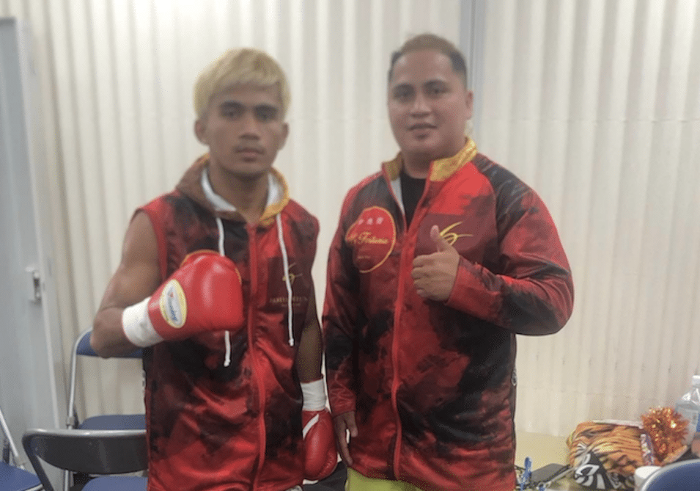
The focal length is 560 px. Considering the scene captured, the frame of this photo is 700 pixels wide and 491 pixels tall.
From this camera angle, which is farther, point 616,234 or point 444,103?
point 616,234

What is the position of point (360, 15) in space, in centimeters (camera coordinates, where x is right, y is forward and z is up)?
(3, 180, 74)

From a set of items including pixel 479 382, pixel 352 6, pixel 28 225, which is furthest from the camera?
pixel 28 225

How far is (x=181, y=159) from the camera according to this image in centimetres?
149

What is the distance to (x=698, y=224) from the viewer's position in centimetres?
202

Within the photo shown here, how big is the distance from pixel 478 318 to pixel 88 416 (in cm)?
174

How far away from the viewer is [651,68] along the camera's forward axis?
76.3 inches

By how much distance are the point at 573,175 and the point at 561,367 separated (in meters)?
0.74

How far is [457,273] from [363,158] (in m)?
0.98

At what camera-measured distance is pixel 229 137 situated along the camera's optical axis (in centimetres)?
97

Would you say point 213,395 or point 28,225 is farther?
point 28,225

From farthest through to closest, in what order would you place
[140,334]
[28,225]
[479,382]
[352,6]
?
[28,225] > [352,6] > [479,382] > [140,334]

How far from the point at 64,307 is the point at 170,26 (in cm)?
115

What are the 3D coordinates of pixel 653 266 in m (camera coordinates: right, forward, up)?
(1.13, 2.06, -0.08)

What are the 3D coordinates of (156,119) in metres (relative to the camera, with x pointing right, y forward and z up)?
(-0.57, 1.64, 0.37)

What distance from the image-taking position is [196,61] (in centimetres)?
156

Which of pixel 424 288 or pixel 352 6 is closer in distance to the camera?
pixel 424 288

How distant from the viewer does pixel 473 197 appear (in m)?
1.11

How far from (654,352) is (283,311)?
5.42 feet

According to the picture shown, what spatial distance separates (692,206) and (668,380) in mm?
663

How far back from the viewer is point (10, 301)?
2207mm

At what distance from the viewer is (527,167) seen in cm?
205

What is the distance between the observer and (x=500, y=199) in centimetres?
111
